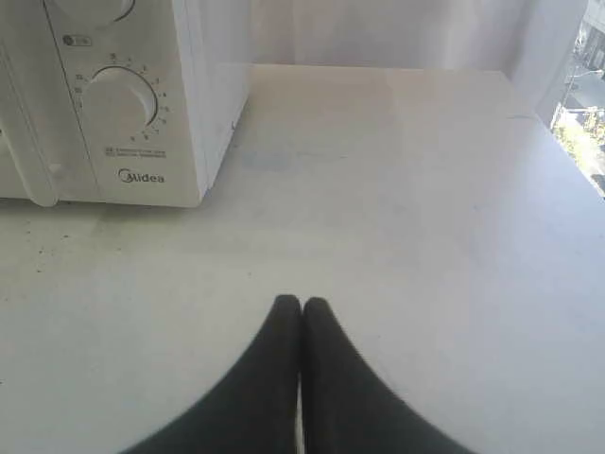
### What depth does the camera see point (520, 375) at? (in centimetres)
Its depth is about 28.6 cm.

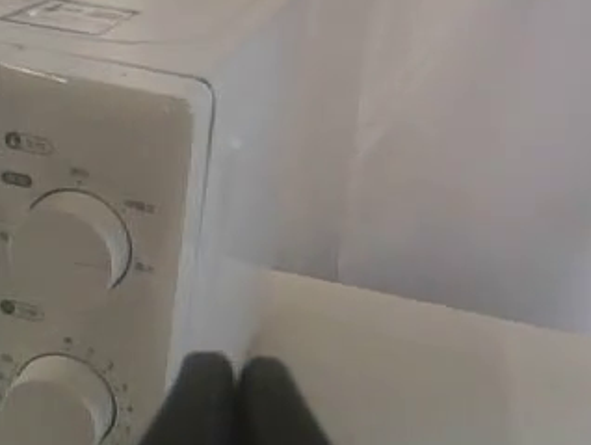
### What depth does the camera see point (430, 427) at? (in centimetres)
Its depth is about 64.4 cm.

